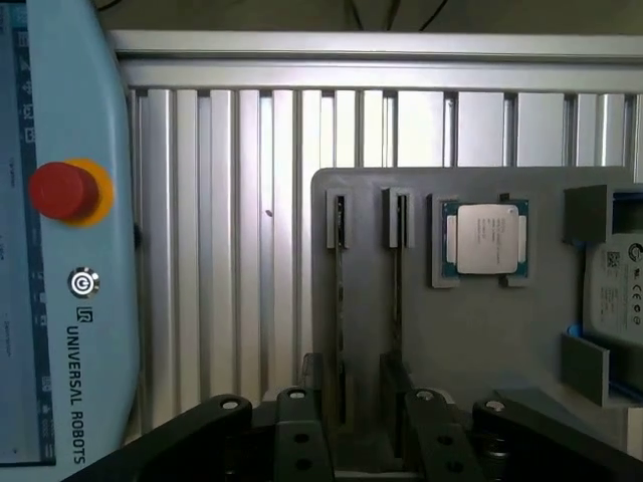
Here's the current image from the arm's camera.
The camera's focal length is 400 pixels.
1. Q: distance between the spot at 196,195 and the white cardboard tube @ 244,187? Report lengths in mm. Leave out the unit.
Not visible
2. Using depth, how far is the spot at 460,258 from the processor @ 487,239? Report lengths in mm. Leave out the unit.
20
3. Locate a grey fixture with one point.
482,341
